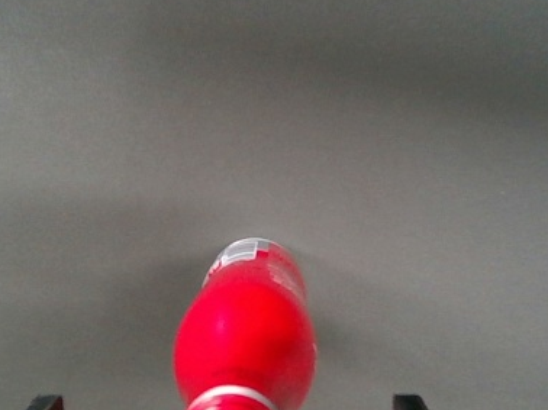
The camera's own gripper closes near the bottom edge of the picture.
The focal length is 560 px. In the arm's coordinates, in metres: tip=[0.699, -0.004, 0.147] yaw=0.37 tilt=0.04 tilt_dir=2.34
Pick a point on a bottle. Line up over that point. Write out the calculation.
Bottle: at (245, 336)
Going straight down, the gripper lands at: (222, 405)
Gap right in the image: about 0.006 m
Gap up in the image: about 0.014 m
Image right, in the arm's axes = (cos(yaw), sin(yaw)) = (cos(0.37), sin(0.37)) = (0.932, 0.362)
Image up, in the arm's axes = (-sin(yaw), cos(yaw)) = (-0.362, 0.932)
Move = gap right * image right + gap up * image up = 0.006 * (0.932, 0.362) + 0.014 * (-0.362, 0.932) = (0.001, 0.015) m
Target = tip + move = (0.699, -0.004) + (0.001, 0.015) = (0.700, 0.011) m
Distance to move = sqrt(0.001^2 + 0.015^2) = 0.015 m
Already lined up (within 0.02 m)? 0.015 < 0.02, so yes
